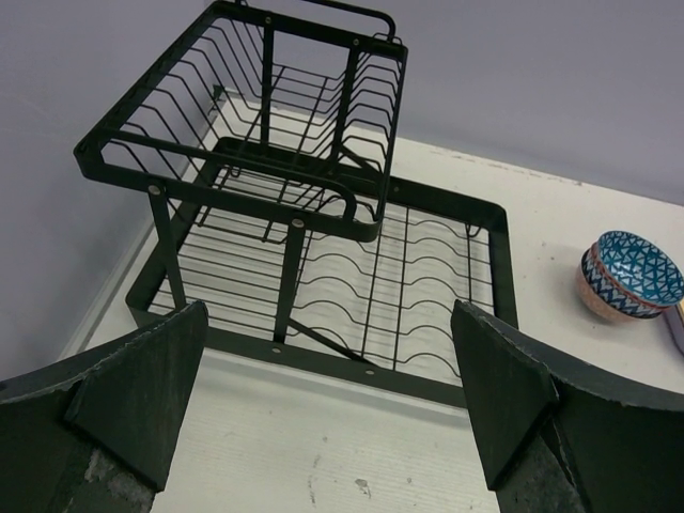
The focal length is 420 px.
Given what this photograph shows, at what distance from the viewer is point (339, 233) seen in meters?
0.274

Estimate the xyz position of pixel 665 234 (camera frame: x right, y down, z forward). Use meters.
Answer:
(0.550, -0.044, 0.715)

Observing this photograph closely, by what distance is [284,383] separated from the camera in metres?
0.446

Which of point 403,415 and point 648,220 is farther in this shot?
point 648,220

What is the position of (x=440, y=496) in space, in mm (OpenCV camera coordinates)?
(91, 233, 407)

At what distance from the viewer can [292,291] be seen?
13.02 inches

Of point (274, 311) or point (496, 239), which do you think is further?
point (496, 239)

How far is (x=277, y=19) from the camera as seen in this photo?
0.418m

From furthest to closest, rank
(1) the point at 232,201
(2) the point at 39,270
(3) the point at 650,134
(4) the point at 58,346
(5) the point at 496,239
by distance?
(3) the point at 650,134, (5) the point at 496,239, (4) the point at 58,346, (2) the point at 39,270, (1) the point at 232,201

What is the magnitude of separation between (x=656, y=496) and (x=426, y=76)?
71.6 centimetres

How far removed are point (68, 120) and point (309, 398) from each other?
0.372 m

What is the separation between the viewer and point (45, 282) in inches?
16.56

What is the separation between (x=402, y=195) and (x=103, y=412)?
53.7 centimetres

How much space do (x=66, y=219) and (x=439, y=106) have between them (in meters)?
0.583

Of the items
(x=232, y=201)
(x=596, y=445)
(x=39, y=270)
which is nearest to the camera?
(x=596, y=445)

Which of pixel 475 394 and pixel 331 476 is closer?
pixel 475 394

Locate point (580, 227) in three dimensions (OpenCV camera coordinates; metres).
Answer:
(0.385, -0.054, 0.687)

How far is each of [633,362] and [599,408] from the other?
1.945 feet

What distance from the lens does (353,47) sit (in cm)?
43.0

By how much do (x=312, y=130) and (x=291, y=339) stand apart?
40.2cm

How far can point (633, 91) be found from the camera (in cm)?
65.4

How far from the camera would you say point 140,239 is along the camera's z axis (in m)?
0.546

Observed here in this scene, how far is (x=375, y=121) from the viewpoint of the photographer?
755 mm
